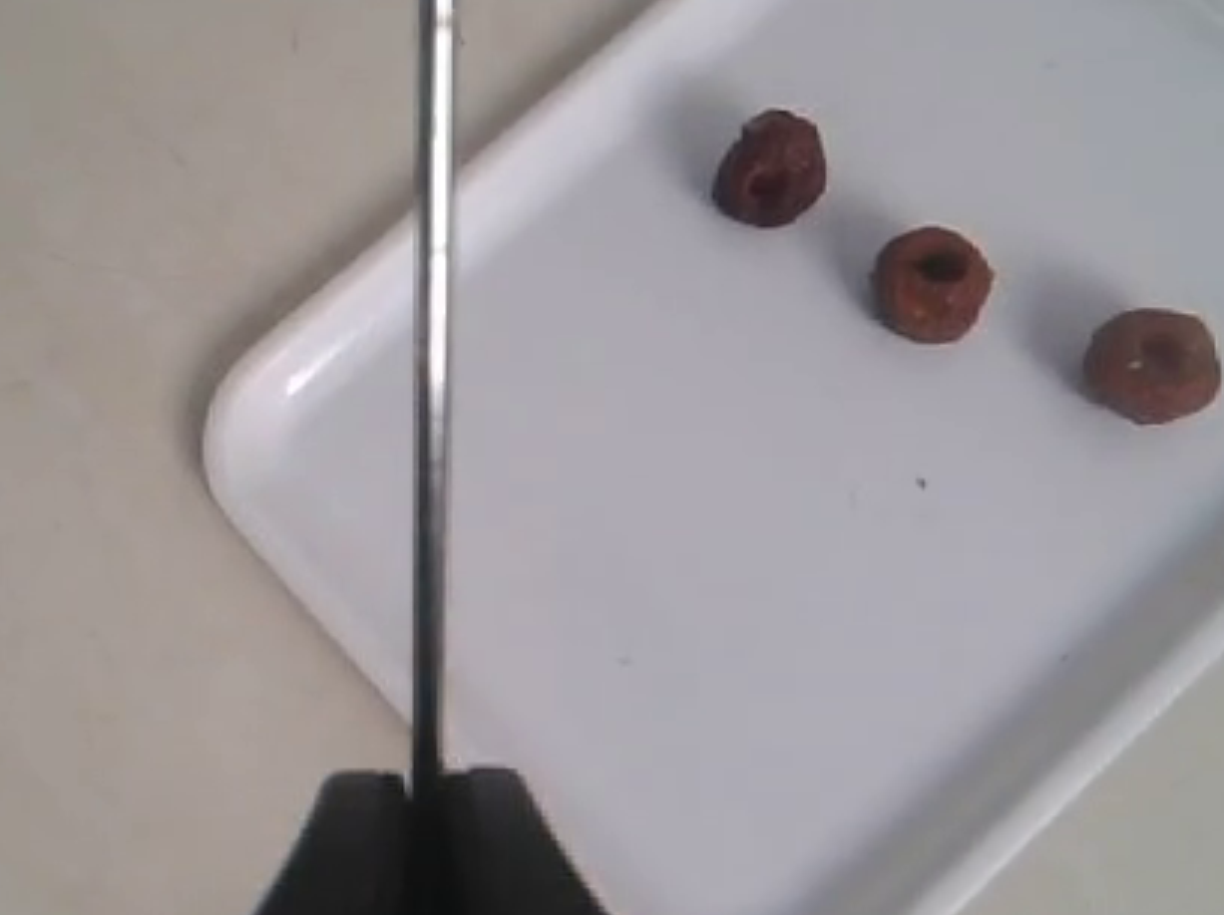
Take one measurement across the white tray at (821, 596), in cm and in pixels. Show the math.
Physical size ≈ 19.5 cm
Edge pixels: (581, 74), (1180, 688)
Apparent size = √((1180 - 581)² + (688 - 74)²) = 858 px
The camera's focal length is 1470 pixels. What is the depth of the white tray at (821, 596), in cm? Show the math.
Distance from the camera = focal length · physical size / apparent size = 1470 · 19.5 / 858 = 33.4 cm
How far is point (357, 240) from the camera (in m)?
0.375
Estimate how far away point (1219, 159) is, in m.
0.340
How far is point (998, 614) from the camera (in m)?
0.312
